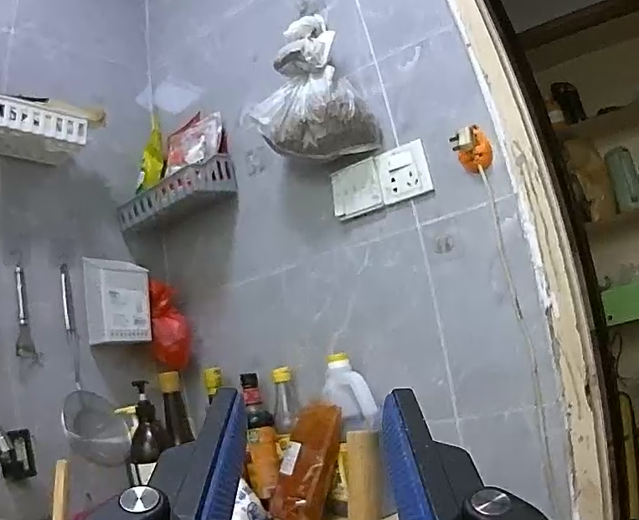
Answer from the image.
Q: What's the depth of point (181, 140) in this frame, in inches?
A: 39 inches.
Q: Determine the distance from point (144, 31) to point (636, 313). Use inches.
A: 70 inches.
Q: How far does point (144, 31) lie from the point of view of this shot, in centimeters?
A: 123 centimeters.
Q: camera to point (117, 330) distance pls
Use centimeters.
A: 88 centimeters.
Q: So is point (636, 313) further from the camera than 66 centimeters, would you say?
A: Yes.
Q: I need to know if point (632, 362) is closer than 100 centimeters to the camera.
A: No.
